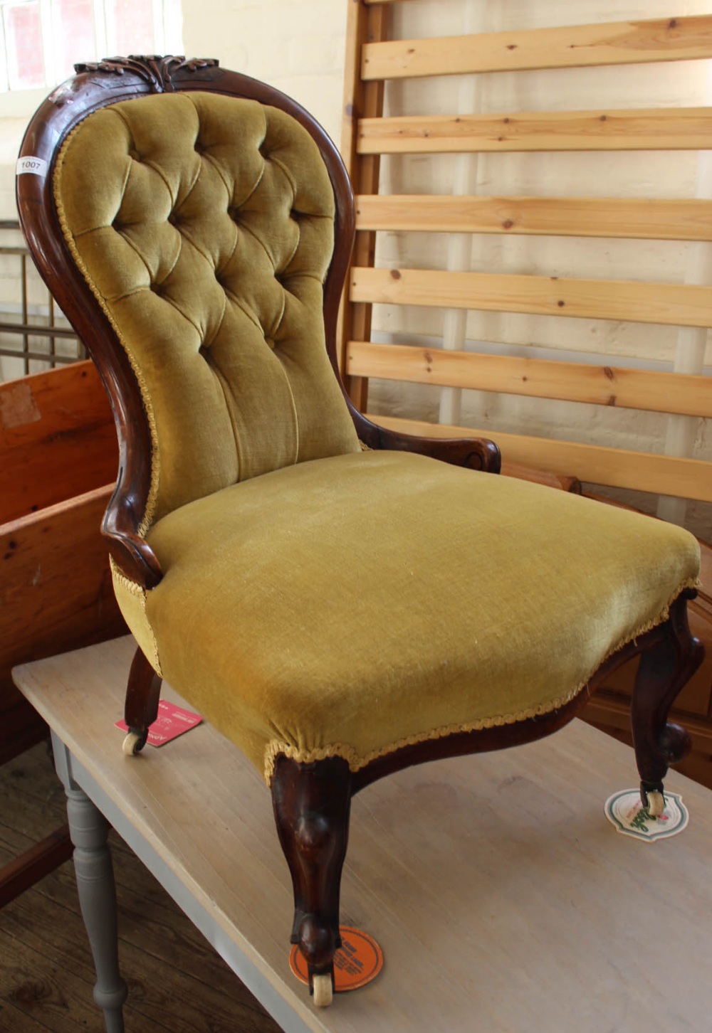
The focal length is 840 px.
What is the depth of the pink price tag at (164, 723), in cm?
108.3
